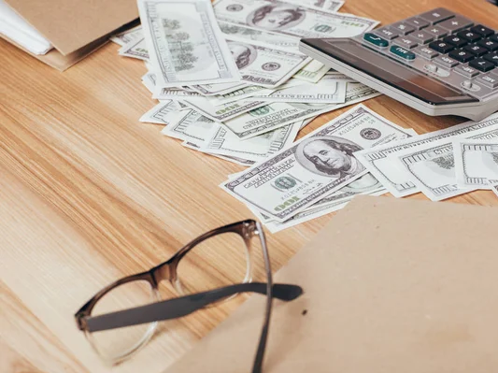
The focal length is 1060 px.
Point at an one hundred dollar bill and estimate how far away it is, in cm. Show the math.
Pixel: (313, 164)
Opposite edges: (246, 202), (390, 121)
Size in pixels = sqrt((390 - 246)^2 + (202 - 121)^2) = 165 px
Actual size: about 12.3 cm
Depth = focal length * actual size / size in pixels = 1060 * 12.3 / 165 = 79.0 cm
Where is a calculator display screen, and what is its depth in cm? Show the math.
Pixel: (390, 72)
Opposite edges: (304, 40), (477, 100)
Size in pixels = sqrt((477 - 304)^2 + (100 - 40)^2) = 183 px
Actual size: about 14.7 cm
Depth = focal length * actual size / size in pixels = 1060 * 14.7 / 183 = 85.1 cm
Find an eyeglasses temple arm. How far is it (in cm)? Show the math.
Pixel: (183, 306)
Opposite edges: (86, 324), (299, 287)
Size in pixels = sqrt((299 - 86)^2 + (324 - 287)^2) = 216 px
Actual size: about 13.4 cm
Depth = focal length * actual size / size in pixels = 1060 * 13.4 / 216 = 65.8 cm
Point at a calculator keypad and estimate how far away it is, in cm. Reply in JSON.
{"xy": [460, 52], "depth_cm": 86.6}
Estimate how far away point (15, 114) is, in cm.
85.9
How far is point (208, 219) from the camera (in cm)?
74.9
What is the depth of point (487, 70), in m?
0.851
